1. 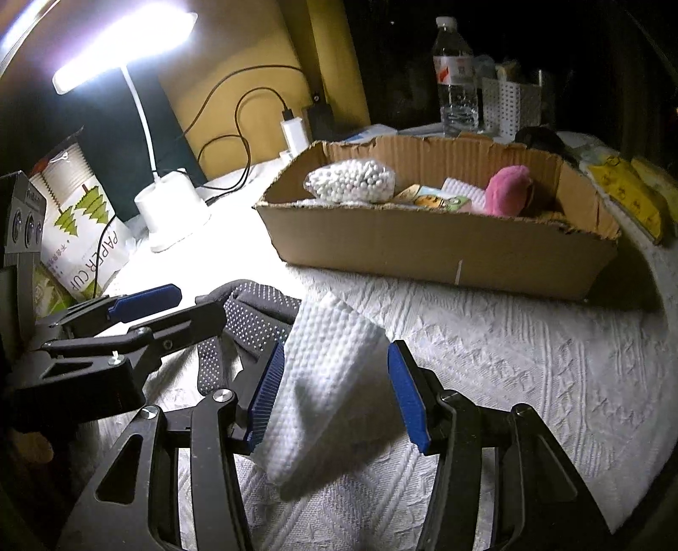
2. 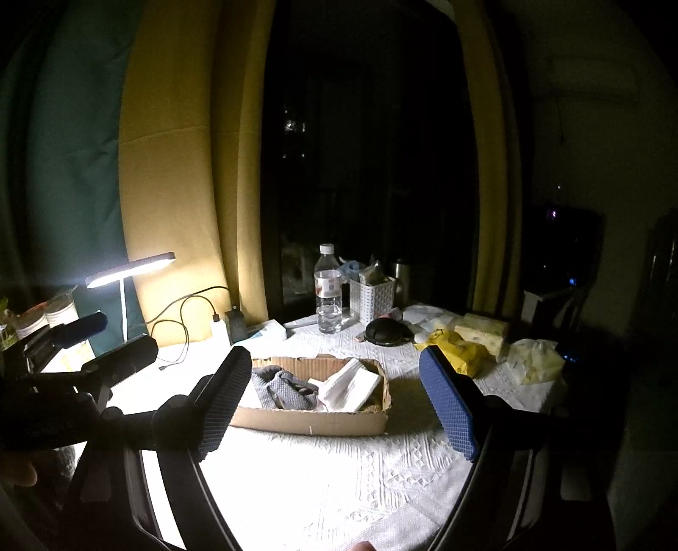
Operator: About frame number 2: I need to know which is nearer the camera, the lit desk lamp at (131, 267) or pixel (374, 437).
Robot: The lit desk lamp at (131, 267), I think.
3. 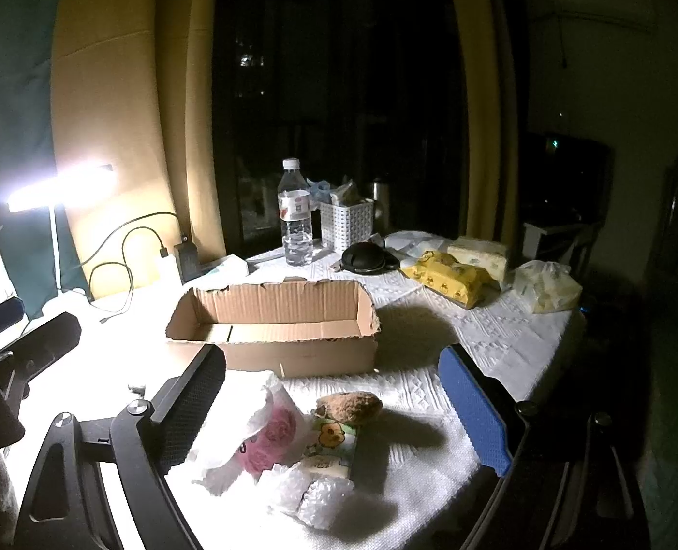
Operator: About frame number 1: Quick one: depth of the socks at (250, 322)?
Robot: It's about 6.2 inches away.
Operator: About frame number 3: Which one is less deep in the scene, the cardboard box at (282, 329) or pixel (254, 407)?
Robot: Pixel (254, 407) is closer.
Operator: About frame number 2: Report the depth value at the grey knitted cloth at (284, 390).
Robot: I'd say 14.7 inches.
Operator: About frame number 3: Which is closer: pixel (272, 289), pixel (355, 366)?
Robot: That would be pixel (355, 366).
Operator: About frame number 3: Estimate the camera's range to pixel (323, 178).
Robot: About 28.8 inches from the camera.
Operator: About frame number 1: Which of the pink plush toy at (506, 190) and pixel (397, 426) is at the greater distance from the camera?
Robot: Looks like the pink plush toy at (506, 190).
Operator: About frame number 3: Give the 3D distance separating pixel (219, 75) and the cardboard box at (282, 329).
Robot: Just about 20.3 inches.
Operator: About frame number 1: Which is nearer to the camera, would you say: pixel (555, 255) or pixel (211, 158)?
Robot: Pixel (555, 255).
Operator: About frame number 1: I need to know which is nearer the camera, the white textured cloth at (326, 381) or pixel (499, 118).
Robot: The white textured cloth at (326, 381), it seems.
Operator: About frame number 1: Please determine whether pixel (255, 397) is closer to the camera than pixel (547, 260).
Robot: Yes
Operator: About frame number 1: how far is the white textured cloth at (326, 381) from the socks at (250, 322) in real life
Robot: It's about 2.6 inches.
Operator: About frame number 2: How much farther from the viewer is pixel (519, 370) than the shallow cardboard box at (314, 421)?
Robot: Pixel (519, 370) sits 3.6 inches further back.
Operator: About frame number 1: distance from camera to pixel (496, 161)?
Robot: Depth: 7.6 inches.
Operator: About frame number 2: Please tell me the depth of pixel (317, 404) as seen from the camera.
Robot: Estimated at 15.1 inches.
